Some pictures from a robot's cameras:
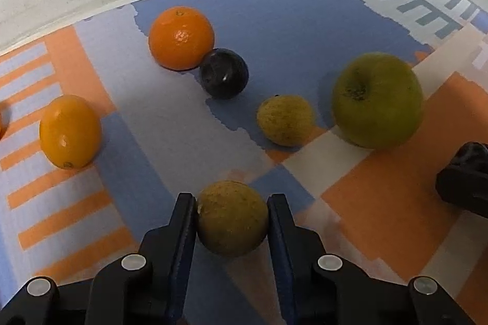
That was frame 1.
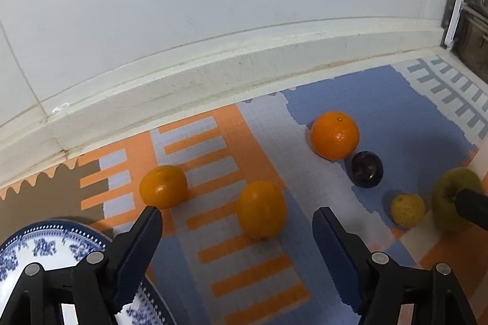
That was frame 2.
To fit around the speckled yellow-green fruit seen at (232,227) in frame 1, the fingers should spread 2.4 centimeters.
